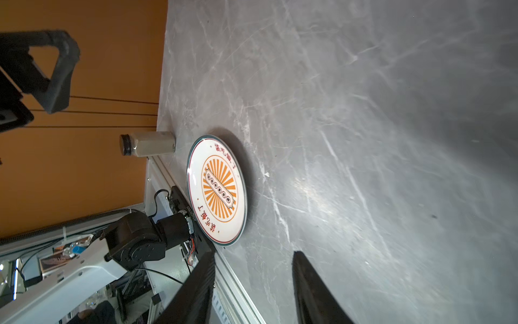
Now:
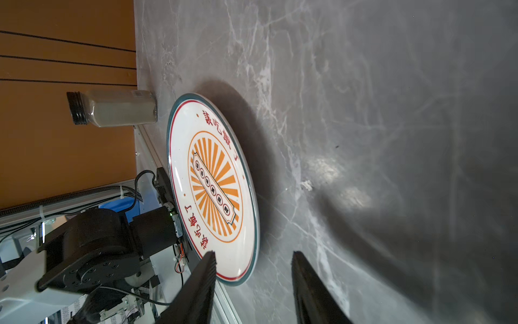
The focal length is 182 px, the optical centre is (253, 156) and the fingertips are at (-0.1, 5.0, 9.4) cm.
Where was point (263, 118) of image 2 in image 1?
[247, 146]
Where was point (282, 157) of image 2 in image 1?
[256, 163]
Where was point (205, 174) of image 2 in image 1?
[214, 181]
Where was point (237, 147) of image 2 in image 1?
[235, 161]
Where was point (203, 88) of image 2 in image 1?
[213, 131]
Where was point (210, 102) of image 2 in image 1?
[219, 139]
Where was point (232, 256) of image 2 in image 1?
[230, 228]
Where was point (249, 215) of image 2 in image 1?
[241, 198]
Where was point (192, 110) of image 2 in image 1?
[207, 144]
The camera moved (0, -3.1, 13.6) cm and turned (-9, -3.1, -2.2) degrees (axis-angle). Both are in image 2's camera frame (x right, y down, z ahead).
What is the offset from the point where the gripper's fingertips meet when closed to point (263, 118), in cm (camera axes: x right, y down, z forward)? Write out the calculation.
In image 1: (247, 146)
Lens distortion: small
Without the rotation = (247, 146) rotated by (9, 3.1, 2.2) degrees = (258, 117)
Disparity in x = 258 − 263 = -5 px, too small to triangulate
Estimated depth ≈ 12.7 cm
Right of the camera ≈ 0.7 cm
Down from the camera ≈ -2.5 cm
Offset = (right, down, depth) − fingertips = (0.7, -2.5, 12.7) − (-0.1, 5.0, 9.4) = (0.8, -7.5, 3.3) cm
If I closed now, would that point be between the fingertips? no
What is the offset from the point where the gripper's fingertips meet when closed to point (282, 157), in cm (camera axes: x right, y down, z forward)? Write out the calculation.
In image 1: (256, 163)
Lens distortion: small, but non-square pixels can throw off triangulation
Estimated depth ≈ 12.1 cm
Right of the camera = (x − centre x) × depth / focal length = (282 − 253) × 12.1 / 182 = 1.9 cm
Down from the camera = (y − centre y) × depth / focal length = (157 − 156) × 12.1 / 182 = 0.1 cm
Offset = (right, down, depth) − fingertips = (1.9, 0.1, 12.1) − (-0.1, 5.0, 9.4) = (2.0, -4.9, 2.7) cm
If I closed now, would that point be between the fingertips? no
